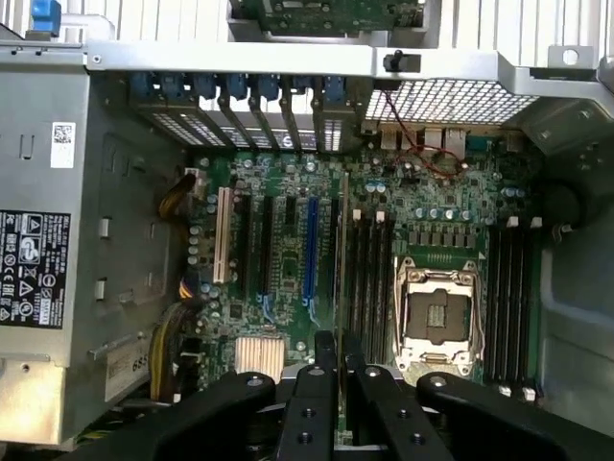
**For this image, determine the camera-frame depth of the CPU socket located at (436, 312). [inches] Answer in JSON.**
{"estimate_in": 13}

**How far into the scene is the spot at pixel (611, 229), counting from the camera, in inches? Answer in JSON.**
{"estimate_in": 10}

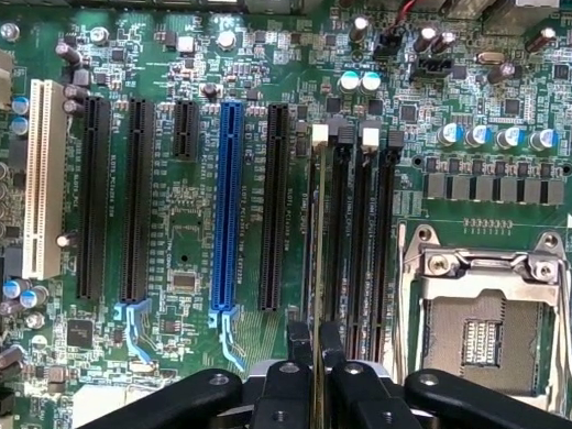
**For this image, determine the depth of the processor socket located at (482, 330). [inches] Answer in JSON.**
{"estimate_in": 8}

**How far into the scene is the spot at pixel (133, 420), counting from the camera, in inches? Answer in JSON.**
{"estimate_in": 3}

